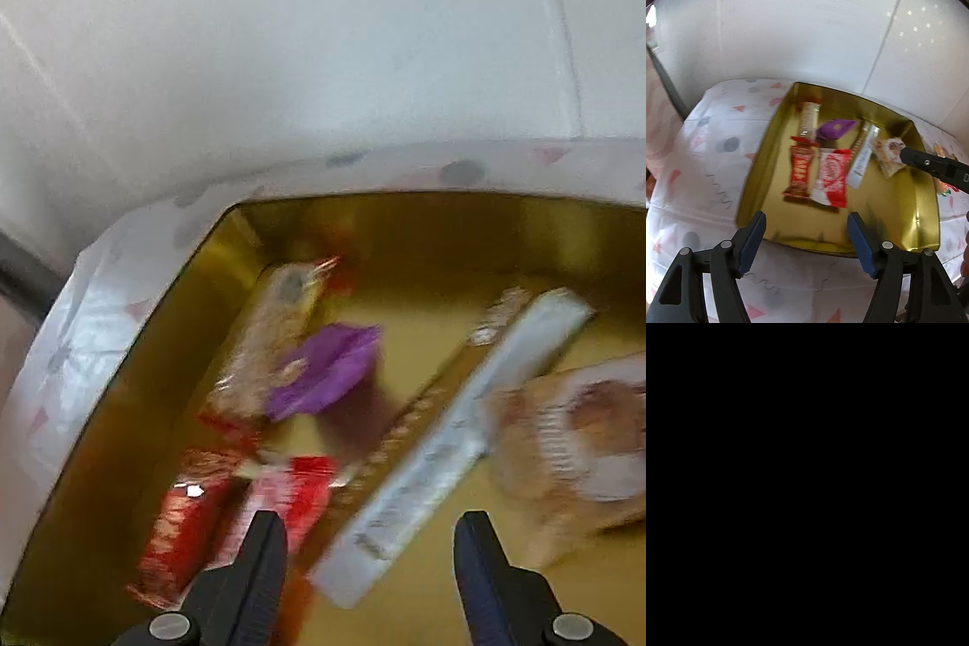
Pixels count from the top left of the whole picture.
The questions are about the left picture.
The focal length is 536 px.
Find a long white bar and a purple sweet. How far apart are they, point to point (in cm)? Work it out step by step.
Long white bar: at (452, 435), depth ≈ 21.6 cm
Purple sweet: at (325, 367), depth ≈ 23.8 cm
Difference in the image plane ≈ 6.0 cm
Depth difference = 23.8 − 21.6 = 2.2 cm
Straight-line distance = √(difference in the image plane² + depth difference²) = √(6.0² + 2.2²) = 6.4 cm
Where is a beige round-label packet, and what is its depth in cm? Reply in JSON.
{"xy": [599, 454], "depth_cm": 18.3}
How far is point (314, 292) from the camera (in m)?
0.278
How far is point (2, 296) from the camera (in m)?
0.435
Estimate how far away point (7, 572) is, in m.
0.272
